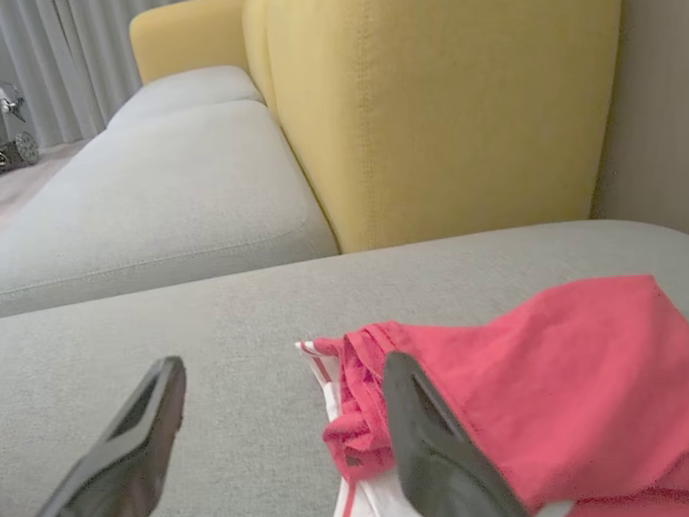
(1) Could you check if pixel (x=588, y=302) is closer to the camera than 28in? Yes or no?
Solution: yes
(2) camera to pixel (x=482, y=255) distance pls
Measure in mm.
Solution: 463mm
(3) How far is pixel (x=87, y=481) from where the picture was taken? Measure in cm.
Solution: 6.7cm
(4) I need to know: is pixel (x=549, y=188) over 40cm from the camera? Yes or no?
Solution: yes
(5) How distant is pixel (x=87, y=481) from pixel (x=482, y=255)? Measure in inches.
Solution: 16.9in
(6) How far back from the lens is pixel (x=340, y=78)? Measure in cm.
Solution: 59.4cm
